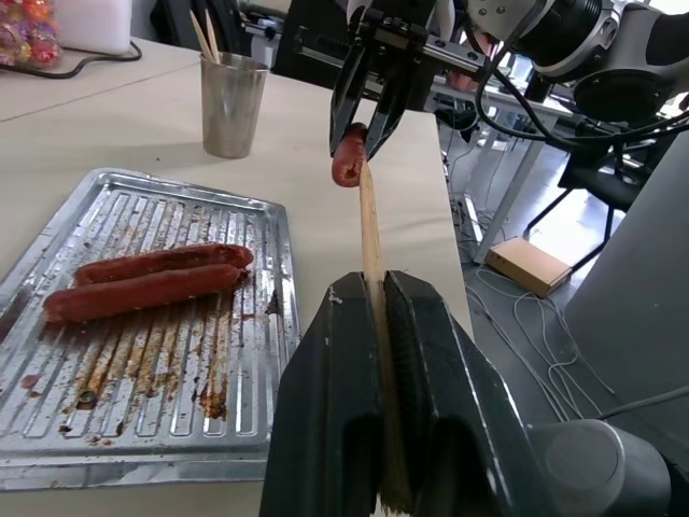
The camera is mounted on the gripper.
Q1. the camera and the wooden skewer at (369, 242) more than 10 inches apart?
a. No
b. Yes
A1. a

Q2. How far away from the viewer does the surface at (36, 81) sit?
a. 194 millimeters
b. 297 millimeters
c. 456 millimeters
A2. c

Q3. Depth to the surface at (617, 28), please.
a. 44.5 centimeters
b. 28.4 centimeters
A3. b

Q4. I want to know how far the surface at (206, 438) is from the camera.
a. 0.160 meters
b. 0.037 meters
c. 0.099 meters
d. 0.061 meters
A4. a

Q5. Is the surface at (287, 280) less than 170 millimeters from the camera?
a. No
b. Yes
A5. a

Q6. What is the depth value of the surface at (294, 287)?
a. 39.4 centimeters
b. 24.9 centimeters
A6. b

